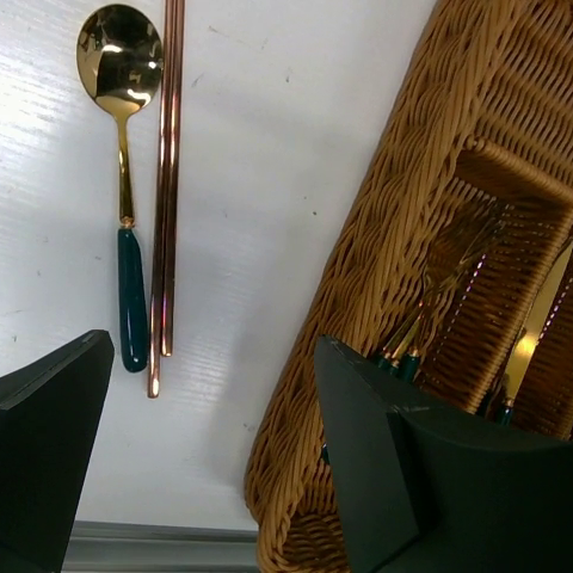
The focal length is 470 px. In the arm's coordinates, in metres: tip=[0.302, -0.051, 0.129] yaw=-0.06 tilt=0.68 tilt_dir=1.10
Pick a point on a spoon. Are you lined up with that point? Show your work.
Spoon: at (117, 42)
Spot straight below the gripper: (153, 266)
Error right in the picture: about -0.016 m
Error up in the picture: about 0.103 m
Picture right, in the arm's axes = (cos(yaw), sin(yaw)) = (cos(-0.06), sin(-0.06)) = (0.998, -0.060)
Picture up, in the arm's axes = (-sin(yaw), cos(yaw)) = (0.060, 0.998)
Move = error right * picture right + error up * picture up = -0.016 * (0.998, -0.060) + 0.103 * (0.060, 0.998) = (-0.010, 0.104) m
Target = tip + move = (0.302, -0.051) + (-0.010, 0.104) = (0.292, 0.053) m
Length of the move = sqrt((-0.010)^2 + 0.104^2) = 0.104 m
Lined up (within 0.02 m)? 0.104 >= 0.02, so no
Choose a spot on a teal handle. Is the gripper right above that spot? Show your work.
Teal handle: at (134, 315)
Spot straight below the gripper: (153, 266)
Error right in the picture: about -0.011 m
Error up in the picture: about -0.026 m
Picture right, in the arm's axes = (cos(yaw), sin(yaw)) = (cos(-0.06), sin(-0.06)) = (0.998, -0.060)
Picture up, in the arm's axes = (-sin(yaw), cos(yaw)) = (0.060, 0.998)
Move = error right * picture right + error up * picture up = -0.011 * (0.998, -0.060) + (-0.026) * (0.060, 0.998) = (-0.013, -0.025) m
Target = tip + move = (0.302, -0.051) + (-0.013, -0.025) = (0.289, -0.076) m
Length of the move = sqrt((-0.013)^2 + (-0.025)^2) = 0.028 m
Lined up (within 0.02 m)? 0.028 >= 0.02, so no
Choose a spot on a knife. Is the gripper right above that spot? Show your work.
Knife: at (540, 315)
Spot straight below the gripper: (153, 266)
Error right in the picture: about 0.266 m
Error up in the picture: about -0.046 m
Picture right, in the arm's axes = (cos(yaw), sin(yaw)) = (cos(-0.06), sin(-0.06)) = (0.998, -0.060)
Picture up, in the arm's axes = (-sin(yaw), cos(yaw)) = (0.060, 0.998)
Move = error right * picture right + error up * picture up = 0.266 * (0.998, -0.060) + (-0.046) * (0.060, 0.998) = (0.263, -0.062) m
Target = tip + move = (0.302, -0.051) + (0.263, -0.062) = (0.565, -0.113) m
Length of the move = sqrt(0.263^2 + (-0.062)^2) = 0.270 m
Lined up (within 0.02 m)? 0.270 >= 0.02, so no
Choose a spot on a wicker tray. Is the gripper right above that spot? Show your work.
Wicker tray: at (497, 125)
Spot straight below the gripper: (153, 266)
Error right in the picture: about 0.215 m
Error up in the picture: about 0.079 m
Picture right, in the arm's axes = (cos(yaw), sin(yaw)) = (cos(-0.06), sin(-0.06)) = (0.998, -0.060)
Picture up, in the arm's axes = (-sin(yaw), cos(yaw)) = (0.060, 0.998)
Move = error right * picture right + error up * picture up = 0.215 * (0.998, -0.060) + 0.079 * (0.060, 0.998) = (0.219, 0.066) m
Target = tip + move = (0.302, -0.051) + (0.219, 0.066) = (0.521, 0.015) m
Length of the move = sqrt(0.219^2 + 0.066^2) = 0.229 m
Lined up (within 0.02 m)? 0.229 >= 0.02, so no
